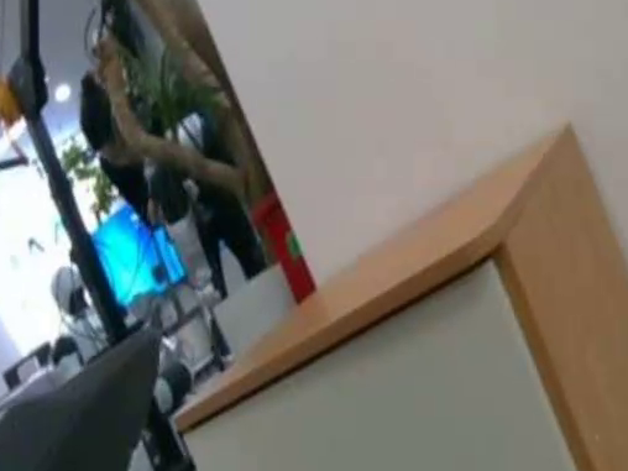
lens-to-surface at [537, 367] distance: 43.9 cm
the surface at [444, 188] range from camera: 81.0 cm
the surface at [301, 78] or the surface at [618, 262] farther away: the surface at [301, 78]
the surface at [618, 262] to the surface at [444, 188] dist: 23.2 cm
closer one (the surface at [281, 155], the surface at [474, 76]): the surface at [474, 76]
the surface at [446, 106] depth estimate: 78.6 cm
est. distance the surface at [474, 76] to the surface at [446, 106]: 4.7 cm
